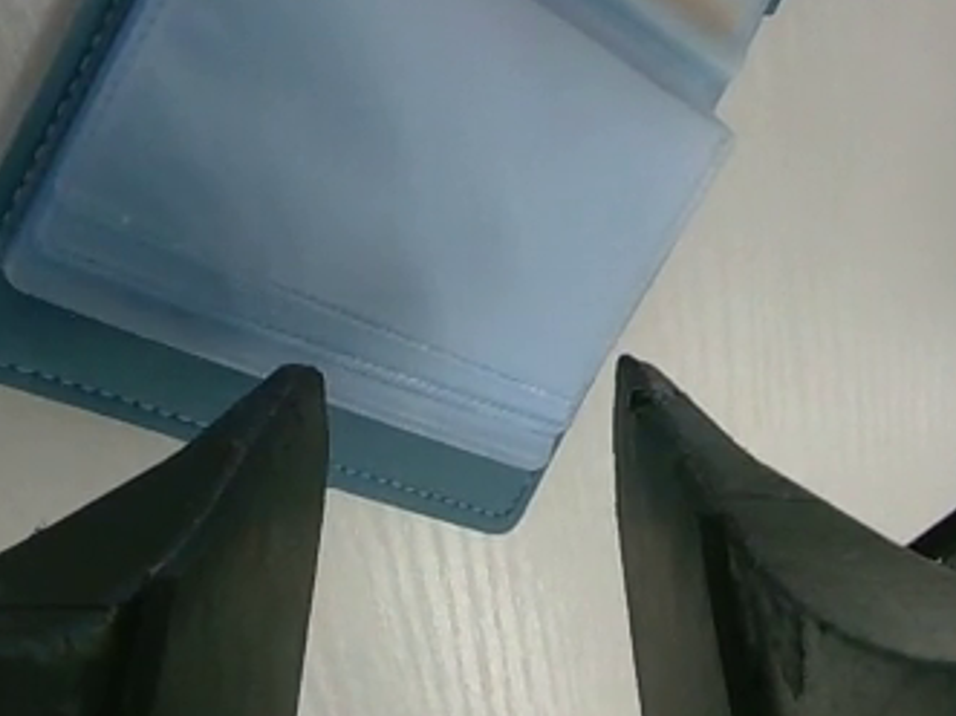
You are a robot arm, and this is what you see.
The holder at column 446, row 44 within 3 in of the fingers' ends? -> Yes
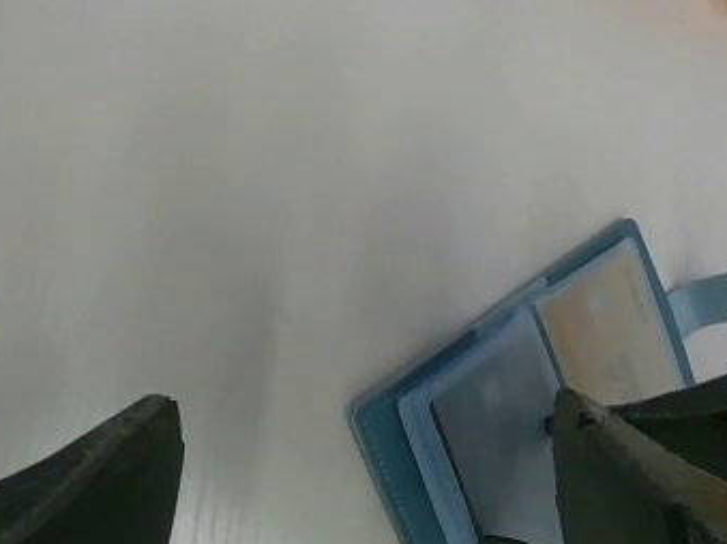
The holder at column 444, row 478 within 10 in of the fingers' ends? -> Yes
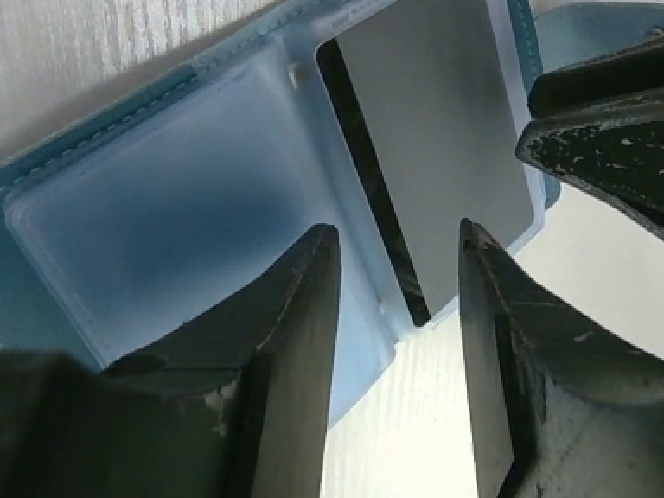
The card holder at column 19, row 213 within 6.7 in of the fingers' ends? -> Yes
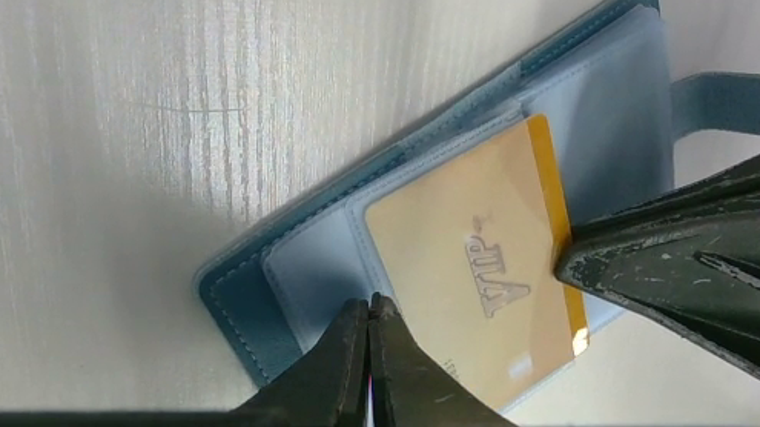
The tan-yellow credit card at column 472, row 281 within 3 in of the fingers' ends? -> Yes
